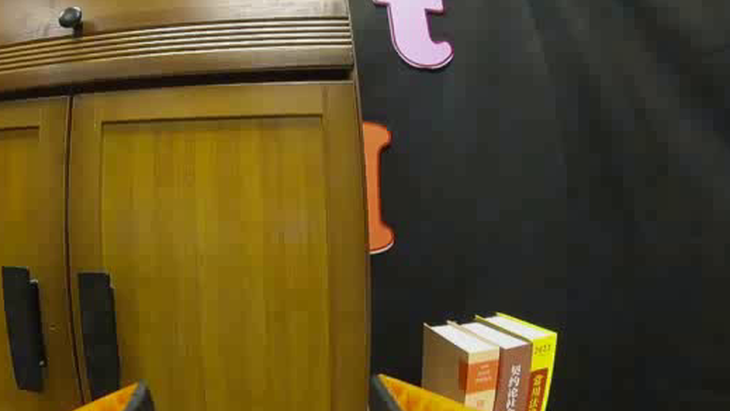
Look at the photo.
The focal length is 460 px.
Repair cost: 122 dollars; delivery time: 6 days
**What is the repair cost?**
122 dollars

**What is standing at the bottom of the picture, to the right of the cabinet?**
Three books

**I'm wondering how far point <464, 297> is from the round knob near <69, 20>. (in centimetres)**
99.0 centimetres

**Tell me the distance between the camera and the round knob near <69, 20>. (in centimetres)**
35.9 centimetres

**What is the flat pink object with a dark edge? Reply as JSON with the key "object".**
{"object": "letter t"}

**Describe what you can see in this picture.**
A wooden cabinet with dark handles fills the left side, next to a dark backdrop with a pink and an orange decoration on it. Three books stand upright near the bottom, and the orange and black tips of a gripper show at the lower edge.

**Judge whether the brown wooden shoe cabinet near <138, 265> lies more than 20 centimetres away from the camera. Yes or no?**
yes

